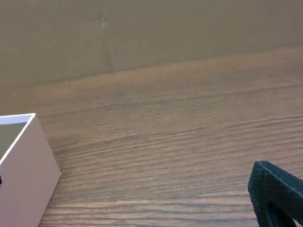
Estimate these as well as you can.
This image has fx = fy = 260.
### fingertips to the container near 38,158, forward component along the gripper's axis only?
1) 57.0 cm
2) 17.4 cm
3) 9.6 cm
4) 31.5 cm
2)

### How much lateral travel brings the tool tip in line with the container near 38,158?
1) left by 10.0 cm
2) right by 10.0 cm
1)

